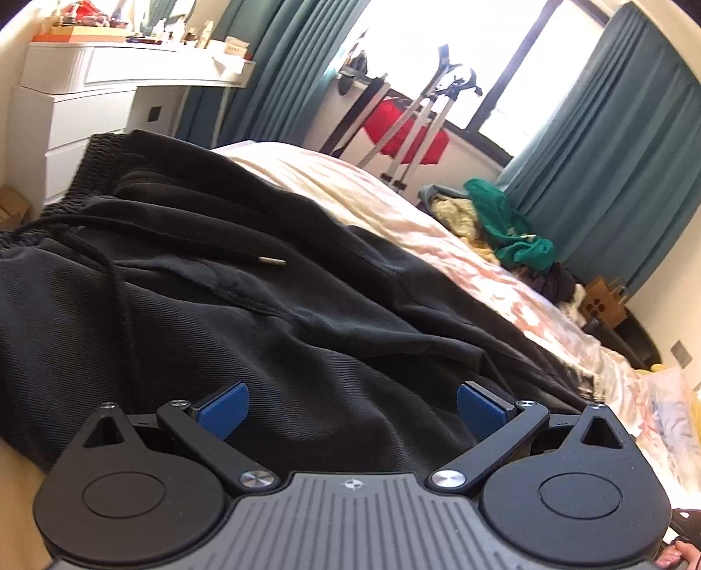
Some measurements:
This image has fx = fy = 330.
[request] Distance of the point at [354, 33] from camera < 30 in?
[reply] No
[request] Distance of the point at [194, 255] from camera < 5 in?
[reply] No
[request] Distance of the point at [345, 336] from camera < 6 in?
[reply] No
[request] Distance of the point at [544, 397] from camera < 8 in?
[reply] No
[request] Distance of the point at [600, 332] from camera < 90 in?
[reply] Yes
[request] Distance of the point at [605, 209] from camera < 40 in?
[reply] No
